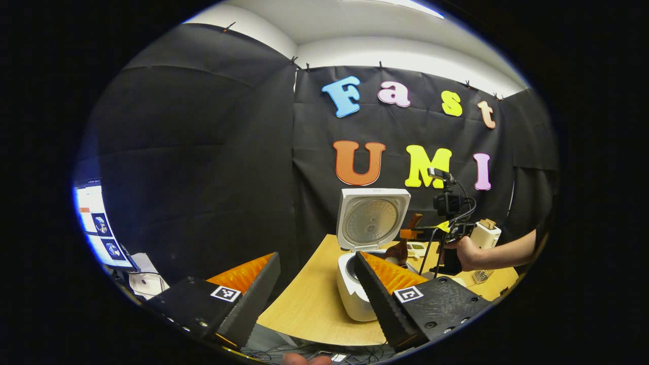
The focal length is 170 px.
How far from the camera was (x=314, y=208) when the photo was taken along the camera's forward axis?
1.021 meters

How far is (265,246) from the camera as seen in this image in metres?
0.824

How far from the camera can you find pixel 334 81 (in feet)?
2.861

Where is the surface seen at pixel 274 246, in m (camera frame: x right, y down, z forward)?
(-0.295, 0.418, 0.877)

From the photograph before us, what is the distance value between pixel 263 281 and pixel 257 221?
75.6 centimetres

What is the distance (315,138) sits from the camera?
95.6 centimetres

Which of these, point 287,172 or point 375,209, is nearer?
point 375,209

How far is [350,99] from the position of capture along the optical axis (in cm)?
88.6

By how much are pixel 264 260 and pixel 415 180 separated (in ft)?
3.235

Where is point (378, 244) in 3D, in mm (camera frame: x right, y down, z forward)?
(198, 242, 522)

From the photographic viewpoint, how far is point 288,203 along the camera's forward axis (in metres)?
0.975

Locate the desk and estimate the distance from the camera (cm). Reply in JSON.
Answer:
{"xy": [314, 304], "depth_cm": 36.7}

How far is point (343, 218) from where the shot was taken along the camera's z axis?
45.3 cm

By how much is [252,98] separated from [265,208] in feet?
2.175

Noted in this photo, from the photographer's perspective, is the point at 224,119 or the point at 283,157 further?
the point at 283,157

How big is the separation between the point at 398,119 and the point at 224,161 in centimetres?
98.5

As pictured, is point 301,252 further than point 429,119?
Yes

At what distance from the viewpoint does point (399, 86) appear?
0.786m
